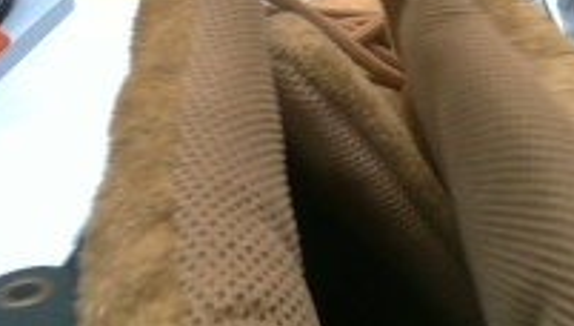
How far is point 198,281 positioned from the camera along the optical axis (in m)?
0.063

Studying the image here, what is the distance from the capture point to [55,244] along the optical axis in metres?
0.245

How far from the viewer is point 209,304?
0.061 metres

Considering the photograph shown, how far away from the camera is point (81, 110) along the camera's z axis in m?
0.315

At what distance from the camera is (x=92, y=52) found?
14.09 inches

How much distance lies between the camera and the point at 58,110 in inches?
12.44

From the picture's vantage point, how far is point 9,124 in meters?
0.308

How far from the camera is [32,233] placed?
25.1 centimetres
